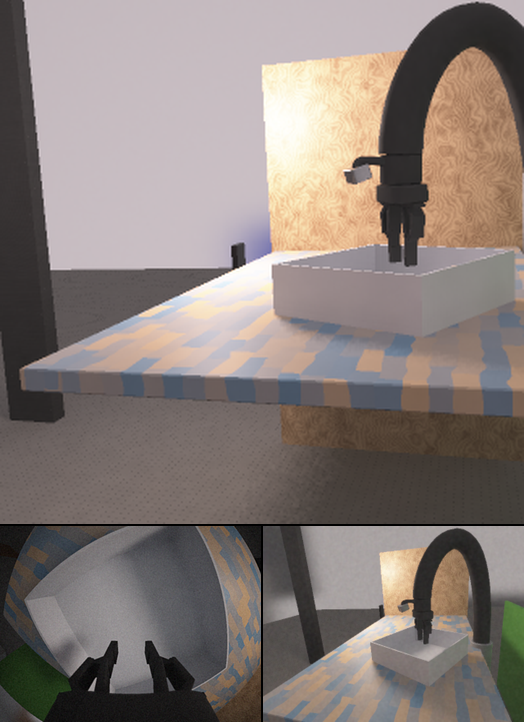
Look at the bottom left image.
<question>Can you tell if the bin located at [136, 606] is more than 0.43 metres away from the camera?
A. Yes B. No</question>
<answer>B</answer>
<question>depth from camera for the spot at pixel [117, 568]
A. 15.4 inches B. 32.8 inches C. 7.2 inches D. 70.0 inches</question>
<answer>C</answer>
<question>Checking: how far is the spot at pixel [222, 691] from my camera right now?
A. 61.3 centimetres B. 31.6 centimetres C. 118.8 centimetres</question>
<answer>B</answer>
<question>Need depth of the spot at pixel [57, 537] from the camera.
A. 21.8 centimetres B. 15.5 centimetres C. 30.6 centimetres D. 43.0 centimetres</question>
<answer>B</answer>
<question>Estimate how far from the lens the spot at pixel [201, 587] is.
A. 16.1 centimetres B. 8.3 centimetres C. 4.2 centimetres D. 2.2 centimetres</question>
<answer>A</answer>
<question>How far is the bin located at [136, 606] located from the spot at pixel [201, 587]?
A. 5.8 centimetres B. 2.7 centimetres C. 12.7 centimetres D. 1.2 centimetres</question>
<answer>C</answer>
